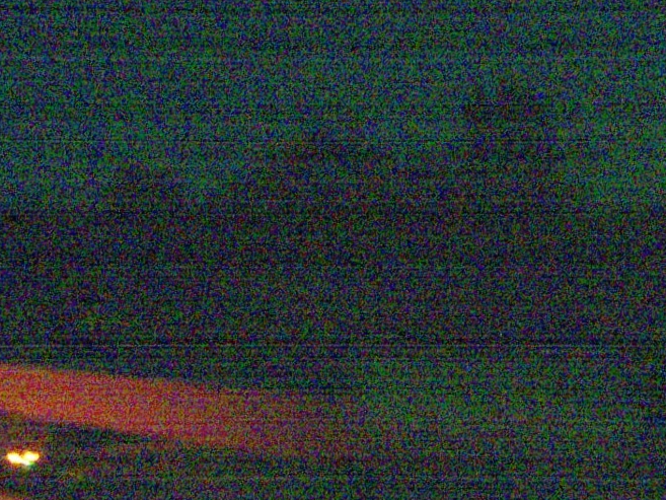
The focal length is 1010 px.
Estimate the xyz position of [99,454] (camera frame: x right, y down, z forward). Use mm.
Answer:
(-880, 753, 3809)

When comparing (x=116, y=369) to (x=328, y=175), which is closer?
(x=328, y=175)

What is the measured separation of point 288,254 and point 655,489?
4894cm

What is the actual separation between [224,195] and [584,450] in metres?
57.3

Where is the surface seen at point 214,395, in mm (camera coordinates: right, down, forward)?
(-7275, 8670, 61885)

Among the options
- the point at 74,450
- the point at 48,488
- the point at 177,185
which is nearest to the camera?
the point at 74,450

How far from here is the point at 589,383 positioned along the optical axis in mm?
7546

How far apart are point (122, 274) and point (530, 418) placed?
62.2m

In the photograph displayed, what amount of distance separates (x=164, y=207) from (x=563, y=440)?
64.5m

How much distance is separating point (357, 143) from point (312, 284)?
42.8ft

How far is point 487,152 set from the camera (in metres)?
64.7

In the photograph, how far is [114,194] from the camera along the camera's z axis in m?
70.9

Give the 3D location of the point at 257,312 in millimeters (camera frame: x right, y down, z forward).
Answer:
(-4094, 3373, 55169)

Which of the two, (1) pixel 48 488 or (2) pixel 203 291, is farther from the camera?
(2) pixel 203 291

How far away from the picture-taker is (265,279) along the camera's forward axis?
188 ft

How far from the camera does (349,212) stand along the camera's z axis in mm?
58315

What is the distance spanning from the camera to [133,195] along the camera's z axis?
70.8 meters

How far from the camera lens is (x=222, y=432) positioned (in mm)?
53046

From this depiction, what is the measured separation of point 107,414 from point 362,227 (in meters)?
18.2

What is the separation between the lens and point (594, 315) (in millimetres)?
8619

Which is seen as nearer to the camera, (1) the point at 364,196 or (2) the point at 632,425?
(2) the point at 632,425

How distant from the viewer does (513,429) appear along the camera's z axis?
8.22m

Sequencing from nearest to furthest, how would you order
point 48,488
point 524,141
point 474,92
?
point 48,488, point 524,141, point 474,92
